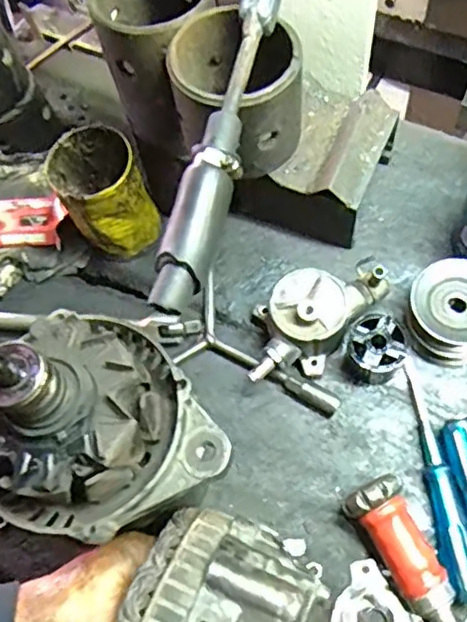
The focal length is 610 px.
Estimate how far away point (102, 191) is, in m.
0.525
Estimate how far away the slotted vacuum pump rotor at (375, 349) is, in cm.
53.3
